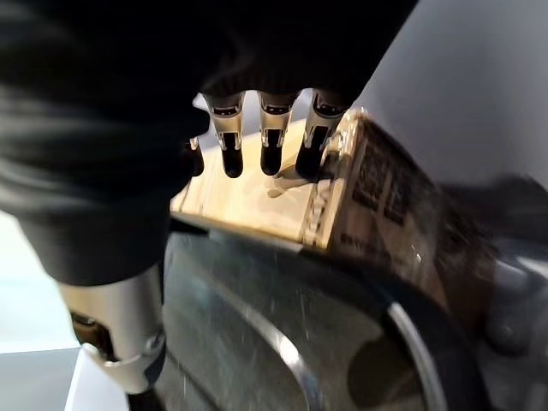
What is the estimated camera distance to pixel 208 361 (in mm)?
187

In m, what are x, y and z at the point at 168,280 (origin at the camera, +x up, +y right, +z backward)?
(-0.051, -0.078, -0.228)

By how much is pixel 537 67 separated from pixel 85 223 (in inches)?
11.79

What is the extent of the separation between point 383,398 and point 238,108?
12.4 centimetres

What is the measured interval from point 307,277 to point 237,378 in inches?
3.45

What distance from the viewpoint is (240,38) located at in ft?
0.183

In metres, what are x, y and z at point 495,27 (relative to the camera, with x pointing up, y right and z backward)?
(0.149, 0.183, -0.207)

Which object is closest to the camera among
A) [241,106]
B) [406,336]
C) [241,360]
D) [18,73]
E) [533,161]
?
[18,73]

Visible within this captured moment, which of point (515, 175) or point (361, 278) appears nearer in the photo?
point (361, 278)

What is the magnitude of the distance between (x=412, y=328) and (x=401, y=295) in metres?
0.012

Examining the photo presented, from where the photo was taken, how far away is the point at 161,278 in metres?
0.076

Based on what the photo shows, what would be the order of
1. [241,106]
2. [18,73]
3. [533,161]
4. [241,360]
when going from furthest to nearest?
[533,161]
[241,360]
[241,106]
[18,73]

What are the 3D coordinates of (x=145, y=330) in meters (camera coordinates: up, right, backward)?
(-0.032, -0.033, -0.078)

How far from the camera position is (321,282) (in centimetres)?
12.1

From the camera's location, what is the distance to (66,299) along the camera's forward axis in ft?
0.217

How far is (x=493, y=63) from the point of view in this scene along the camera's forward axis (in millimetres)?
213

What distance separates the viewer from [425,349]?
0.279ft

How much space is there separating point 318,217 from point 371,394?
0.074 meters

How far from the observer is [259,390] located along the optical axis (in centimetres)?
15.6

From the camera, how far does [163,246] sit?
0.232 ft

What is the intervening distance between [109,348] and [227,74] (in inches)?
3.14

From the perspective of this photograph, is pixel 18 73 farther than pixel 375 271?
No

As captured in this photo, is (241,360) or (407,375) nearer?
(407,375)
